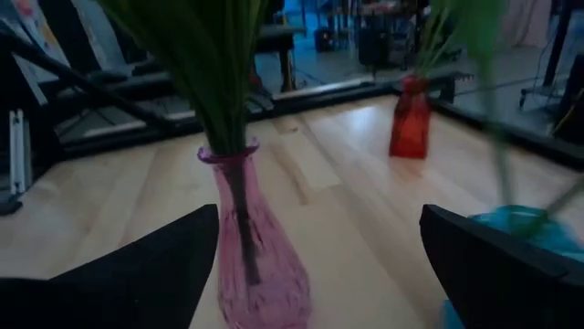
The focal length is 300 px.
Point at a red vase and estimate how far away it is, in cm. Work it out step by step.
Location: (408, 144)
Edges: (407, 157), (416, 77)
Size in the image = √((416 - 407)² + (157 - 77)²) = 81 px
Real size ≈ 10.8 cm
Depth = focal length × real size / size in the image = 300 × 10.8 / 81 = 40.0 cm
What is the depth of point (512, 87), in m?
2.979
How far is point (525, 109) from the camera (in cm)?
250.0
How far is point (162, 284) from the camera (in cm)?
6.9
